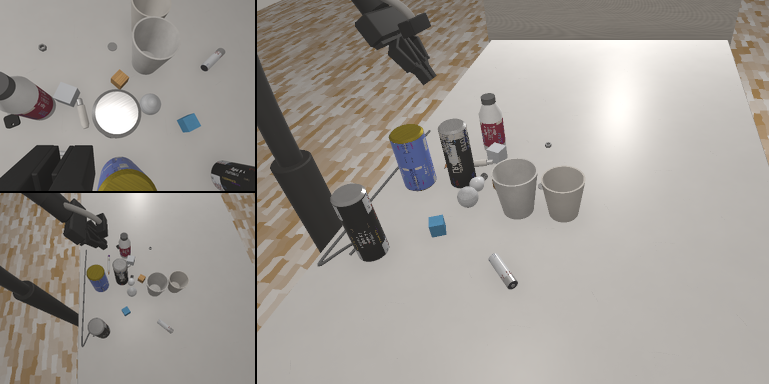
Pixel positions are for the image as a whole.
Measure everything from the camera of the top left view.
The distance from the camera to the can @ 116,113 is 0.162 metres.
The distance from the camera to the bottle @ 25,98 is 0.192 metres.
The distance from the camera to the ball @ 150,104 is 0.269 metres.
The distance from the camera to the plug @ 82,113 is 0.275 metres.
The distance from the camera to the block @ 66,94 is 0.264 metres.
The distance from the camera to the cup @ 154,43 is 0.312 metres.
